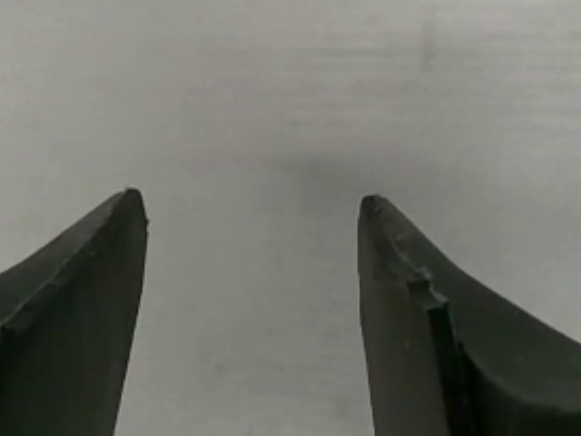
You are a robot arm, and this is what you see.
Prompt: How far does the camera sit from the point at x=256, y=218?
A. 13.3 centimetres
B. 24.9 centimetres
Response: B

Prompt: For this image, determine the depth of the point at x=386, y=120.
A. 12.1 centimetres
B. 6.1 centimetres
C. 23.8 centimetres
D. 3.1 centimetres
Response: C

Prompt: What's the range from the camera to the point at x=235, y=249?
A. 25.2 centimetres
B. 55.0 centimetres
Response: A

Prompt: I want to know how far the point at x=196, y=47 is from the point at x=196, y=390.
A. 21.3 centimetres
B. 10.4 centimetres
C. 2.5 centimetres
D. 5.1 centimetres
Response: B

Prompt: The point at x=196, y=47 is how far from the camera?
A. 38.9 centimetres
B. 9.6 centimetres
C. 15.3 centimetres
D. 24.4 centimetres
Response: D

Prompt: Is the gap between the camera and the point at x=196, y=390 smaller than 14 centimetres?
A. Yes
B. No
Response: B

